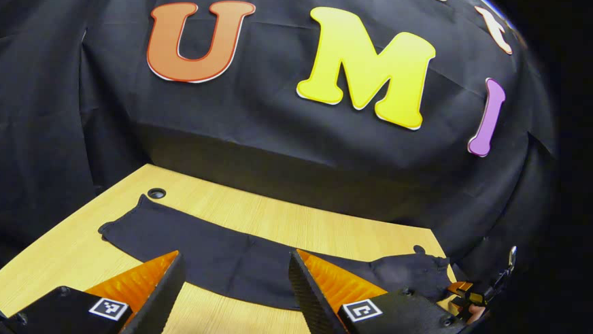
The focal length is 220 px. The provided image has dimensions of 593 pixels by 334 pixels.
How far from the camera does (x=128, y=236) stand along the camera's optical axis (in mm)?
316

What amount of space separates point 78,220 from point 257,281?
431 mm

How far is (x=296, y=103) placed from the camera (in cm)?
51.2

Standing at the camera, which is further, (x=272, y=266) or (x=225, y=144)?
(x=225, y=144)

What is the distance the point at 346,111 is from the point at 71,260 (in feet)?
2.333

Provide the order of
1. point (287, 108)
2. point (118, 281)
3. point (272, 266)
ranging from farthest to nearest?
point (287, 108), point (272, 266), point (118, 281)

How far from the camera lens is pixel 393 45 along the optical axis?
433 millimetres

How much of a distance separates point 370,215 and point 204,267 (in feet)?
1.758

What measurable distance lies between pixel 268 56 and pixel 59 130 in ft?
2.353

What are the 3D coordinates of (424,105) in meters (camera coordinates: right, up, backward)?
(0.356, 0.181, -0.491)

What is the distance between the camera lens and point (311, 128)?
0.536 meters

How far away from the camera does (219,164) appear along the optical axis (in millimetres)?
592

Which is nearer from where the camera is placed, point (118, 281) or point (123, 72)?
point (118, 281)

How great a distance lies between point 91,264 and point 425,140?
83.6cm

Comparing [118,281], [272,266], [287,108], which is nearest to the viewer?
[118,281]

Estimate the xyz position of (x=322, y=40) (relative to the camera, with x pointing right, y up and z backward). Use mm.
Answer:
(82, 341, -443)

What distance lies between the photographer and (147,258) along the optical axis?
295 millimetres

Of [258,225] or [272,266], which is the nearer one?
[272,266]

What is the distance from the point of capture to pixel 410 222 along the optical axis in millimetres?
691

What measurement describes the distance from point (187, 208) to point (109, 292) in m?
0.475

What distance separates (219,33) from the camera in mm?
437

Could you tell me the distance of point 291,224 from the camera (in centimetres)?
56.8

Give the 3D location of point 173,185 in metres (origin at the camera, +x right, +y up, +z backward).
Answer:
(-0.358, -0.062, -0.560)
